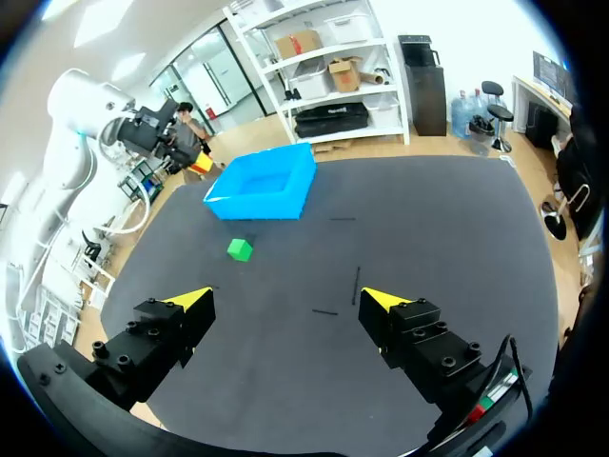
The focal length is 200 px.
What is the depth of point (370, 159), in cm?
42.4
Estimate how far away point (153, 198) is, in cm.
325.0
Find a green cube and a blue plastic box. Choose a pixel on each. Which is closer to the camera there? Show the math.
Green cube: pixel (240, 249), depth ≈ 35.0 cm
Blue plastic box: pixel (265, 185), depth ≈ 50.3 cm
Depths: 35.0 < 50.3
Closer: green cube
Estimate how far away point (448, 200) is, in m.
0.275
